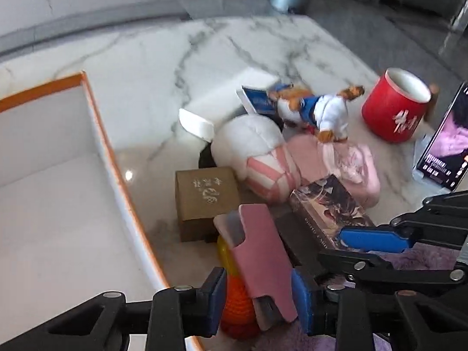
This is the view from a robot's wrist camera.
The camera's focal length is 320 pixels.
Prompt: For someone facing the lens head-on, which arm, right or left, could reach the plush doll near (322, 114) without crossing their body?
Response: left

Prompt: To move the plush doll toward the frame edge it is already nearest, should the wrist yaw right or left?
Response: left

